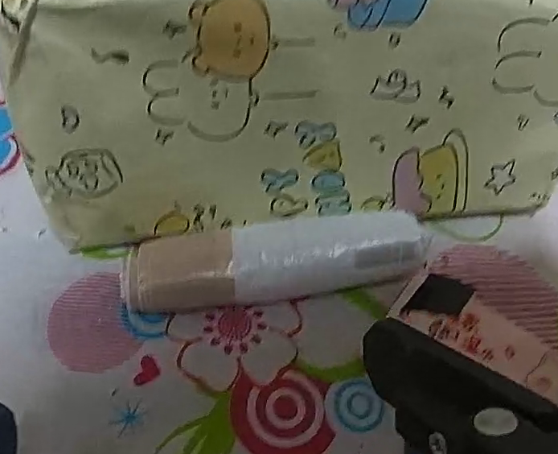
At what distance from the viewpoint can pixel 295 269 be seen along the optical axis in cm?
14.7

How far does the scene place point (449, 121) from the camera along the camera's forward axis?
0.149 metres

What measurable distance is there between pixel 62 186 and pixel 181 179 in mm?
36

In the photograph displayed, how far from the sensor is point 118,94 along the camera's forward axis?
119 mm

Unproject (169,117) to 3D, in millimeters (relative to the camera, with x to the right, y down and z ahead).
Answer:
(-29, -30, 129)

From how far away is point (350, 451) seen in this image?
0.122 meters

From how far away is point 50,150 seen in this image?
0.127 meters

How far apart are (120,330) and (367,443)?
8.1cm

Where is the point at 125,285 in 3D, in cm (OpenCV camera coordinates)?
(-4.6, 1.7, 14.3)

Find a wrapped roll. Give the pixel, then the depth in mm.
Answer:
(277, 261), 147 mm

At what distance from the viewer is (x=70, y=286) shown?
0.506ft

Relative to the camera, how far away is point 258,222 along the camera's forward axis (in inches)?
6.51

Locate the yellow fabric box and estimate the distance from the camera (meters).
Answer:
[285,92], 0.130 meters

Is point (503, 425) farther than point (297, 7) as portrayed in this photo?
No

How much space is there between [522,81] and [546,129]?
28 millimetres

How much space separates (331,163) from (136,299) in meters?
0.073

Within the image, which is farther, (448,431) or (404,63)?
(404,63)

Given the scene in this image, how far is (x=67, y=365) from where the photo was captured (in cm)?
13.3
